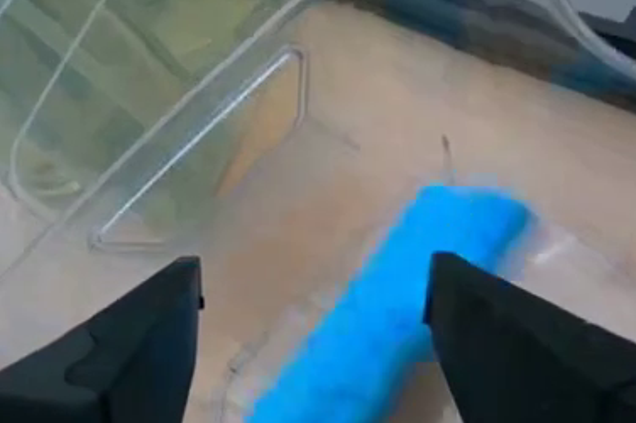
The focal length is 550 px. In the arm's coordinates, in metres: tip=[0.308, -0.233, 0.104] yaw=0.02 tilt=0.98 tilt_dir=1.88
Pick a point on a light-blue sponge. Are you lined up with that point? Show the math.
Light-blue sponge: at (391, 317)
Where the gripper would land if it went straight down: (391, 365)
Gap right in the picture ≈ 0.002 m
Gap up in the picture ≈ 0.015 m
Picture right, in the arm's axes = (cos(yaw), sin(yaw)) = (cos(0.02), sin(0.02)) = (1.000, 0.020)
Picture up, in the arm's axes = (-sin(yaw), cos(yaw)) = (-0.020, 1.000)
Move = gap right · picture right + gap up · picture up = 0.002 · (1.000, 0.020) + 0.015 · (-0.020, 1.000) = (0.002, 0.015) m
New position = tip + move = (0.308, -0.233) + (0.002, 0.015) = (0.310, -0.218) m
Distance to move = √(0.002² + 0.015²) = 0.015 m
Lined up (within 0.02 m)? 0.015 < 0.02, so yes
